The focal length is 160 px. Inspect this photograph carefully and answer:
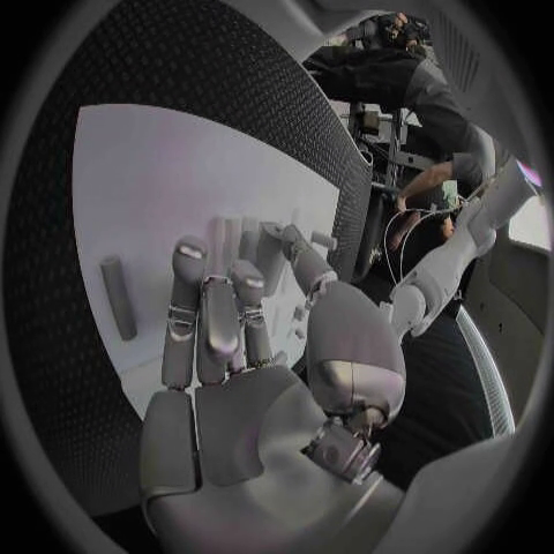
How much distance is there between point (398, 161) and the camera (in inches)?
30.20

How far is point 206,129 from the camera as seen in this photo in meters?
0.095

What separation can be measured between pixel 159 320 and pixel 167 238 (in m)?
0.058

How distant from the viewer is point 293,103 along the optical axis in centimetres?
14.6

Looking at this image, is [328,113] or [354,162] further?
[354,162]

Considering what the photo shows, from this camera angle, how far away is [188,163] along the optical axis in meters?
0.095

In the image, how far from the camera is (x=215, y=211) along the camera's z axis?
4.91 inches

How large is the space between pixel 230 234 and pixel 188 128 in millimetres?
84

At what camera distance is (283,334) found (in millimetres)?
288

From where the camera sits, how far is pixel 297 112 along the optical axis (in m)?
0.155

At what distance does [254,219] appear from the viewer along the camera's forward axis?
0.158 m

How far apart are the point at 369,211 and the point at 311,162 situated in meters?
1.299

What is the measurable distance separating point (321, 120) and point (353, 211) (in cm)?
29.0

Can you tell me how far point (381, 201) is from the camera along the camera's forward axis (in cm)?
111.1

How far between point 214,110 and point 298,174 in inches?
4.92

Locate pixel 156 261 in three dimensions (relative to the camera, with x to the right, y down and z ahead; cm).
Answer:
(-9.0, -0.9, 9.9)

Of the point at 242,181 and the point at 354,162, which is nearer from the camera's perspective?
the point at 242,181

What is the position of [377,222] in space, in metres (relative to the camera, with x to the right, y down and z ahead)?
(0.941, -0.382, 1.157)

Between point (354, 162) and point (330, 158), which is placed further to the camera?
point (354, 162)

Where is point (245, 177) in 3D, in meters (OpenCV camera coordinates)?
(-0.026, -0.075, 0.134)

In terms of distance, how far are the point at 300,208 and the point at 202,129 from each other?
151mm

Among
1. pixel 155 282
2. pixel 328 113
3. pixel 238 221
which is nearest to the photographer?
pixel 155 282

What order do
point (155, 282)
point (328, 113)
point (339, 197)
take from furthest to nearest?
point (339, 197) > point (328, 113) > point (155, 282)
